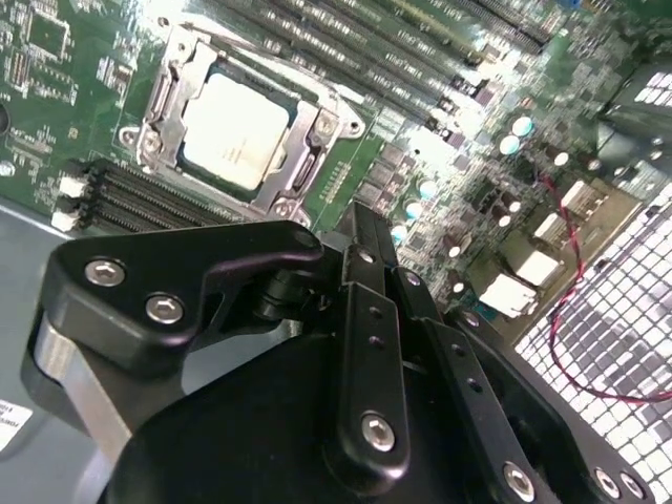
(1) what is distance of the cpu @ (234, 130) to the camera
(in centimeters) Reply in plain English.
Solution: The cpu @ (234, 130) lies at roughly 19.2 centimeters from the camera.
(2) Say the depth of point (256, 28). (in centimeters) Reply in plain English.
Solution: The estimated depth of point (256, 28) from the camera is 17.8 centimeters.
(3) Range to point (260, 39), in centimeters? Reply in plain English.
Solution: From the lens, point (260, 39) is about 18.0 centimeters away.
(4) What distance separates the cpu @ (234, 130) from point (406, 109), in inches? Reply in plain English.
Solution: The 3D distance between the cpu @ (234, 130) and point (406, 109) comes to 3.1 inches.
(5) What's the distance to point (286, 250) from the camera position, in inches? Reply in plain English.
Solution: In camera coordinates, point (286, 250) has a depth of 4.1 inches.
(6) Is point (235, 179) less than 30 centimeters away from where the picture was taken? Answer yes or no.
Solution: Yes
